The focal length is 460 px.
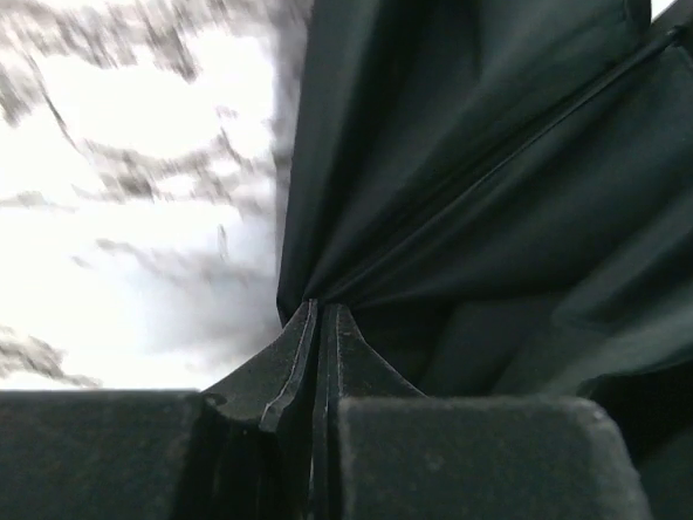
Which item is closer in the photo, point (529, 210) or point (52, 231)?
point (52, 231)

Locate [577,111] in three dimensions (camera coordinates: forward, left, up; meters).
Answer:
(0.154, -0.078, 0.050)

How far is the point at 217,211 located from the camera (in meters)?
0.134

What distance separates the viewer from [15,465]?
0.099 feet

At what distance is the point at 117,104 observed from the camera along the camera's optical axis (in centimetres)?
11.4

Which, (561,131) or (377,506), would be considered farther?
(561,131)

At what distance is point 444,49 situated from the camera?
0.455 feet

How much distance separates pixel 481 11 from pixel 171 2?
0.286 ft

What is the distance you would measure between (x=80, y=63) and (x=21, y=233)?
1.80 inches

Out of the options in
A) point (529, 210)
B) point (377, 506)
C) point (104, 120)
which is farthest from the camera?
point (529, 210)

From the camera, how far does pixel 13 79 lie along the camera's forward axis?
0.104 m

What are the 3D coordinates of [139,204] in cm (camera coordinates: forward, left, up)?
(12.5, 5.7, 1.5)

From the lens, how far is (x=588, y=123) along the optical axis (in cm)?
15.6

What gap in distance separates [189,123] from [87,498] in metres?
0.110

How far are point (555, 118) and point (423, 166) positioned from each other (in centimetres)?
5.1

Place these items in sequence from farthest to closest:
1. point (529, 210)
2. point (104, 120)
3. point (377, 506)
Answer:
point (529, 210) > point (104, 120) > point (377, 506)

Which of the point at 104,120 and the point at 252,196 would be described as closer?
the point at 104,120

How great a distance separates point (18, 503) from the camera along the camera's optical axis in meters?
0.029

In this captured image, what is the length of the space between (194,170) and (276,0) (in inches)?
1.97

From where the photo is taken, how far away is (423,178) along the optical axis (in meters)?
0.144

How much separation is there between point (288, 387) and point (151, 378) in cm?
8.6

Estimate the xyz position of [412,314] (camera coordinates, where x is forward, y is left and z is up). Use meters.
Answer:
(0.166, -0.024, -0.020)

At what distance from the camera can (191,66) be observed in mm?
117
